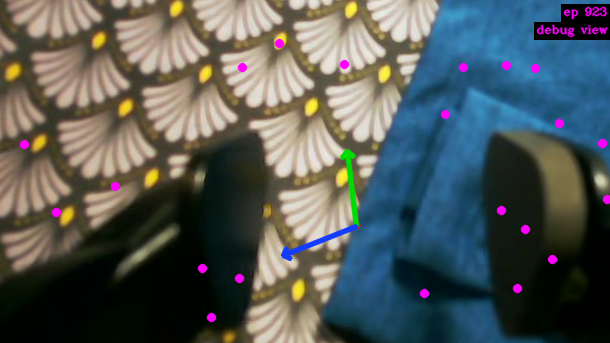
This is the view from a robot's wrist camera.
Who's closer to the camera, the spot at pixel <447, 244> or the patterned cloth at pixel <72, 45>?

The spot at pixel <447, 244>

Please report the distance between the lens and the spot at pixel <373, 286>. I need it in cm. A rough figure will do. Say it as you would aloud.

Fifteen centimetres

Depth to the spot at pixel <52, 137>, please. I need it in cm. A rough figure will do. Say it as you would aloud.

Eighteen centimetres

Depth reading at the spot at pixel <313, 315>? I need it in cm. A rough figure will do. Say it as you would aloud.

Fifteen centimetres

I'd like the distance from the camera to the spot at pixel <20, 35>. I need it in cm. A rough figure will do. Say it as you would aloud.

Eighteen centimetres

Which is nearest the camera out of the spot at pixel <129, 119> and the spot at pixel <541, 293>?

The spot at pixel <541, 293>

